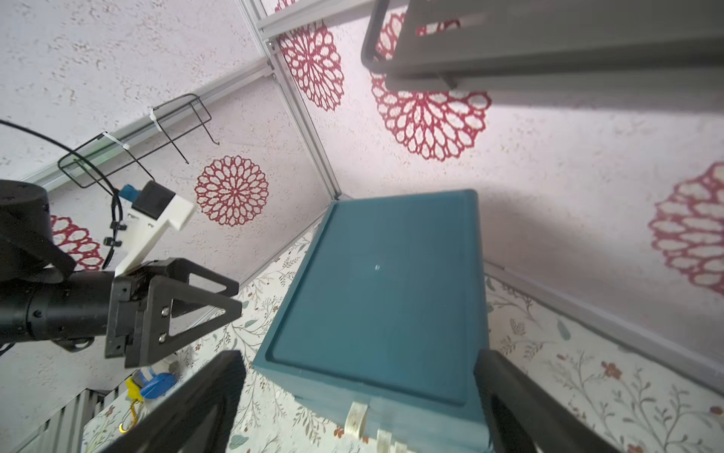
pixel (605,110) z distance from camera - 0.245m
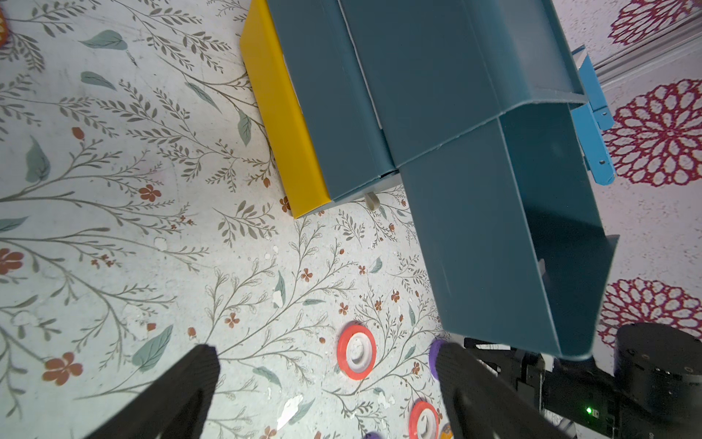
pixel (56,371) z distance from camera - 0.163m
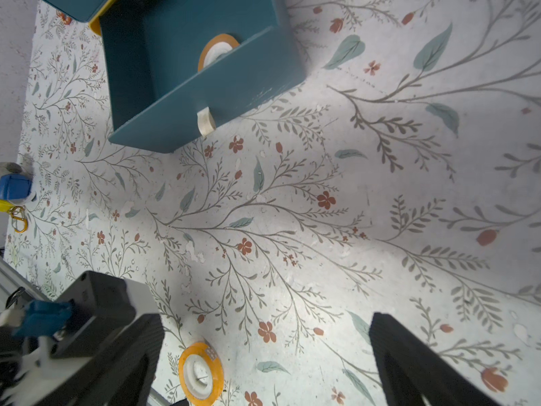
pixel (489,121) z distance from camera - 0.149m
